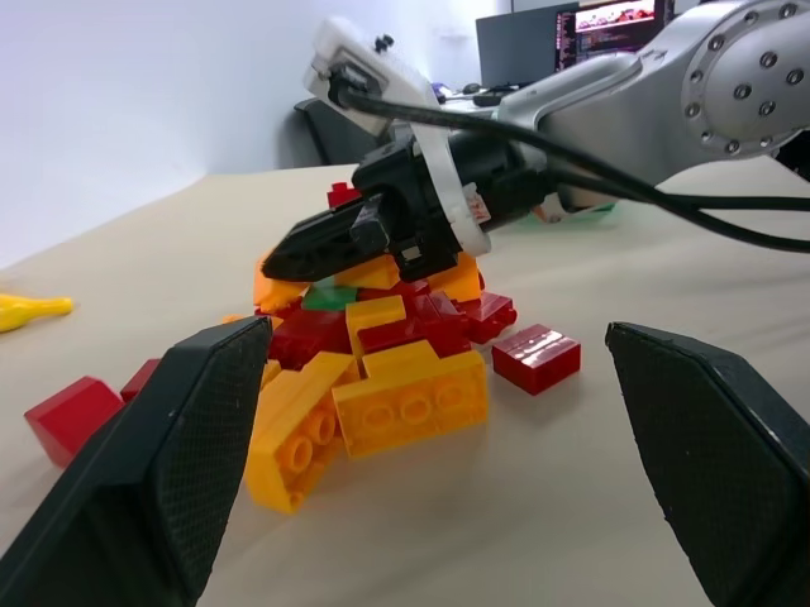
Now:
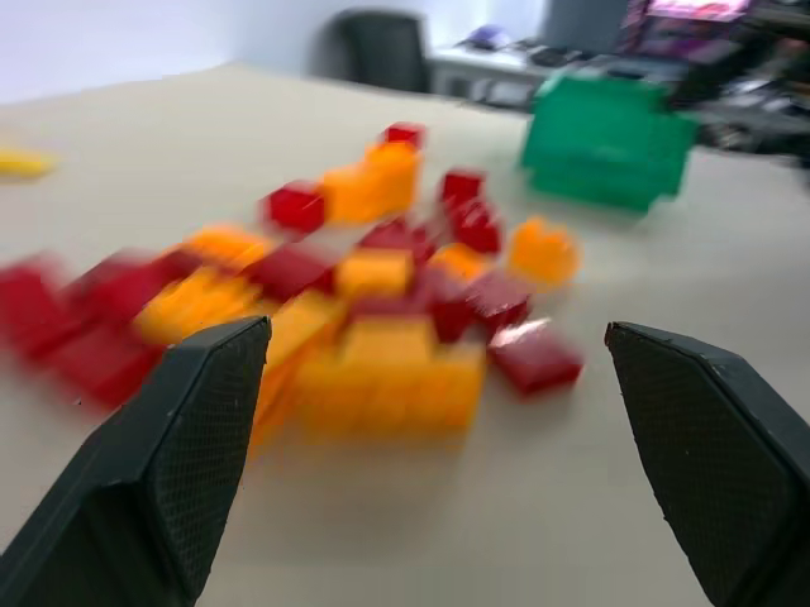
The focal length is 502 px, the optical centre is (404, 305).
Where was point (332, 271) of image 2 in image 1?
[337, 324]
